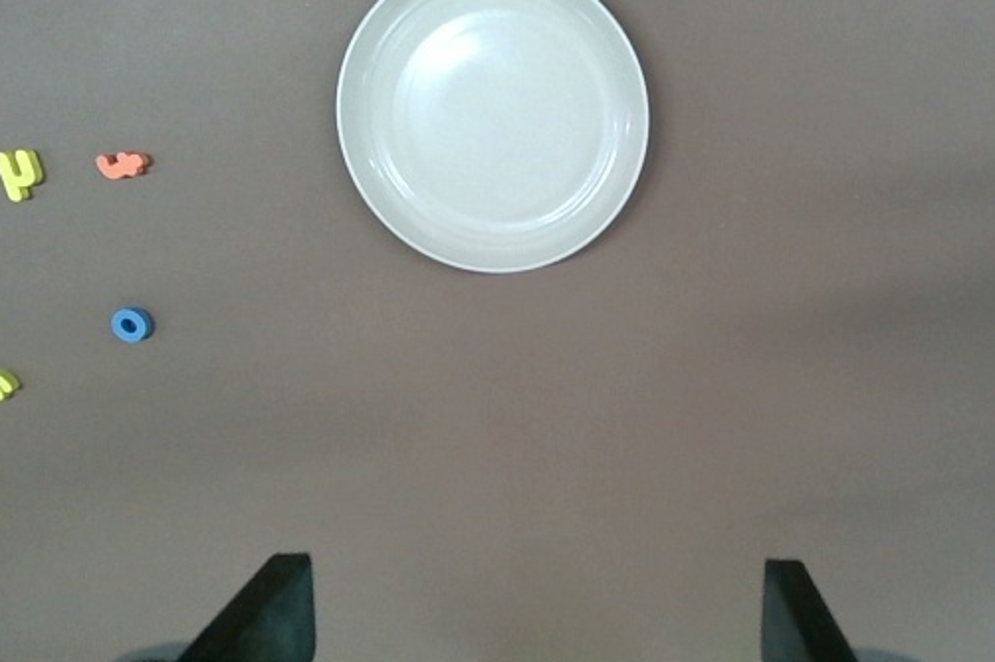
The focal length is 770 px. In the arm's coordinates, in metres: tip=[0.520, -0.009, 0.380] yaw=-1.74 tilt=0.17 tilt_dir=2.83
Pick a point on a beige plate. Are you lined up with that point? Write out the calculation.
Beige plate: at (494, 113)
Where the gripper would land: (586, 233)
Error right in the image ≈ -0.060 m
Error up in the image ≈ 0.078 m
Image right, in the arm's axes = (cos(yaw), sin(yaw)) = (cos(-1.74), sin(-1.74)) = (-0.168, -0.986)
Image up, in the arm's axes = (-sin(yaw), cos(yaw)) = (0.986, -0.168)
Move = error right × image right + error up × image up = -0.060 × (-0.168, -0.986) + 0.078 × (0.986, -0.168) = (0.087, 0.046) m
Target = tip + move = (0.520, -0.009) + (0.087, 0.046) = (0.607, 0.037) m
Length of the move = √(0.087² + 0.046²) = 0.098 m
Lined up (within 0.02 m)? 0.098 ≥ 0.02, so no
